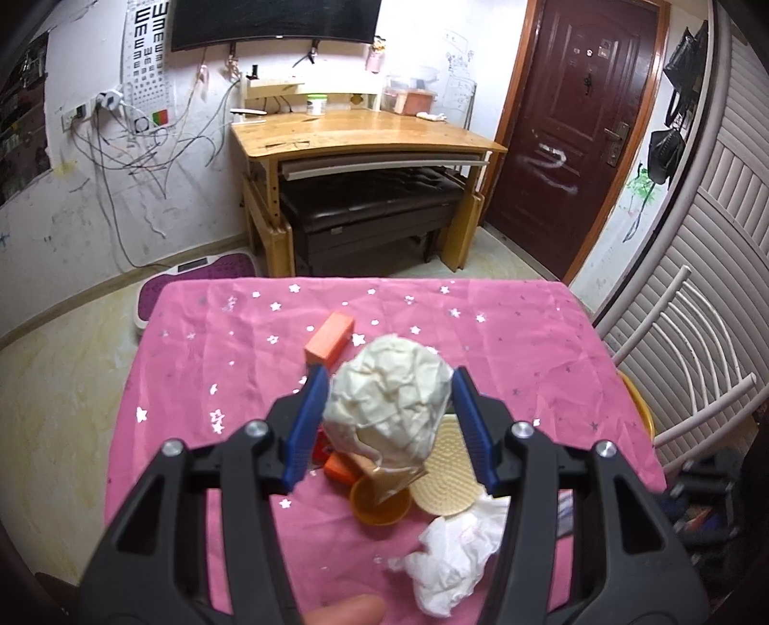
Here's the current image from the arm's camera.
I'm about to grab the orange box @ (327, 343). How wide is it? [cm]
about 2.9 centimetres
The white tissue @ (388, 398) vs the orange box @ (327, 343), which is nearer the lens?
the white tissue
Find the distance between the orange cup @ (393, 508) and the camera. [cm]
about 16.4 centimetres
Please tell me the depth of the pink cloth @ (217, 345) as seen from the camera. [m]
about 0.255 metres
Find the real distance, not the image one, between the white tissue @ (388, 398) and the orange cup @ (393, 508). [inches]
about 4.9 inches
